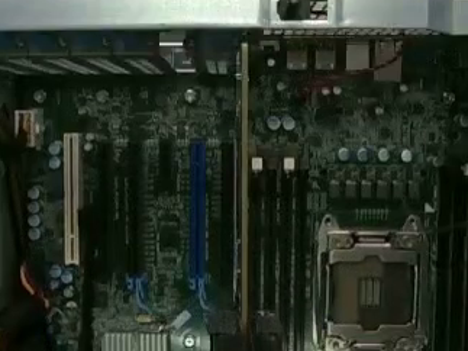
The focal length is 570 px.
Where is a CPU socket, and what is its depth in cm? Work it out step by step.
Pixel: (373, 273)
Endpoints: (322, 290), (426, 290)
Size in the image = 426 − 322 = 104 px
Actual size ≈ 7.0 cm
Depth = focal length × actual size ÷ size in the image = 570 × 7.0 ÷ 104 = 38.4 cm
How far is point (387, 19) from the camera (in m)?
0.227
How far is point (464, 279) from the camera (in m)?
0.381
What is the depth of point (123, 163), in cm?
38.3
